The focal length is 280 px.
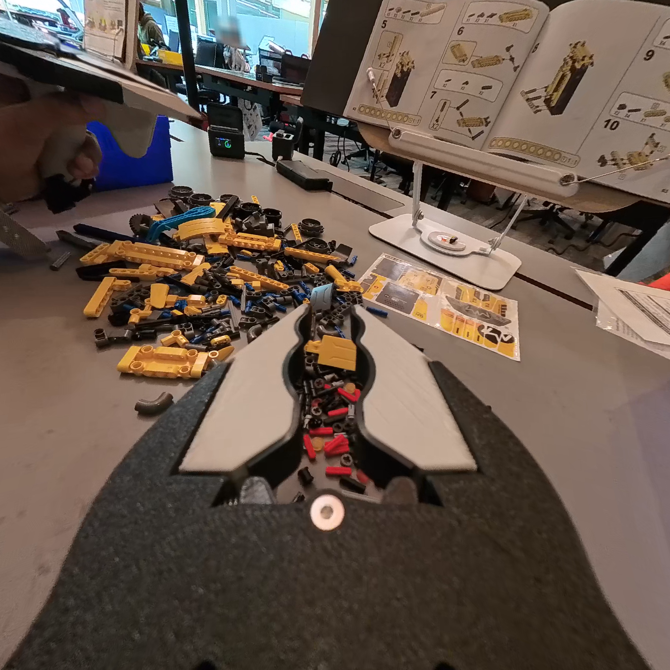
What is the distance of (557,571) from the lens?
0.158 feet

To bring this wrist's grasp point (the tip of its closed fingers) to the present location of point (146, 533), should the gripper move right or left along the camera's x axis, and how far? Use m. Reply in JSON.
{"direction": "left", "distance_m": 0.035}

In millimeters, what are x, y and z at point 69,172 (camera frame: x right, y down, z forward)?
(-258, -158, 274)

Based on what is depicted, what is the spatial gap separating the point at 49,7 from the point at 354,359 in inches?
270.34

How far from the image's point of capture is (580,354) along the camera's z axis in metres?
0.308

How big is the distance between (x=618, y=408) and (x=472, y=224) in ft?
1.458

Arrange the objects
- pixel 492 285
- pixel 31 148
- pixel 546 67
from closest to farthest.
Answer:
pixel 31 148 → pixel 546 67 → pixel 492 285

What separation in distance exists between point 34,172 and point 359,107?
1.178ft

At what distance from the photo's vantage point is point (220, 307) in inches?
10.31

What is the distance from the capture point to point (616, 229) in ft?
10.367

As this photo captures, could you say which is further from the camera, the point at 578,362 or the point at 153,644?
the point at 578,362

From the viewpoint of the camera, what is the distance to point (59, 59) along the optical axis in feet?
0.706

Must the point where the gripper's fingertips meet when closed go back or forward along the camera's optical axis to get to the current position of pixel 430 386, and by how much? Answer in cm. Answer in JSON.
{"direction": "back", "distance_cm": 6.7}

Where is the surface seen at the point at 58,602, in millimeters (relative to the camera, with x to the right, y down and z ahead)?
(-43, 42, 44)

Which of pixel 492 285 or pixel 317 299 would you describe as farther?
pixel 492 285

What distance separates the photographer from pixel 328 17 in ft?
1.205

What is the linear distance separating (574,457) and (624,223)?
1.622 m

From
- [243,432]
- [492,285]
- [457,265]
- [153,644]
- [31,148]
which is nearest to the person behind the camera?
[153,644]

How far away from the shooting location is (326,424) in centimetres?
19.5

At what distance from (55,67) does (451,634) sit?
14.42 inches

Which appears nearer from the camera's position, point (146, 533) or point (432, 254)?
point (146, 533)

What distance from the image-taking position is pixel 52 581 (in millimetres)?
122

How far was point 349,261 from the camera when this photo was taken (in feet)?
1.249

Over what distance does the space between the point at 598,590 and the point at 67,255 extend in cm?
41.1

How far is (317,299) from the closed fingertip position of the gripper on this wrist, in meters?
0.132

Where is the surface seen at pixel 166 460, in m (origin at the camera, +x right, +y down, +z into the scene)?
(-0.039, 0.029, 0.065)

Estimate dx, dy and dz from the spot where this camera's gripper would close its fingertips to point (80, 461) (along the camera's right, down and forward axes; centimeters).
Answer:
(-14.3, 8.5, 0.5)
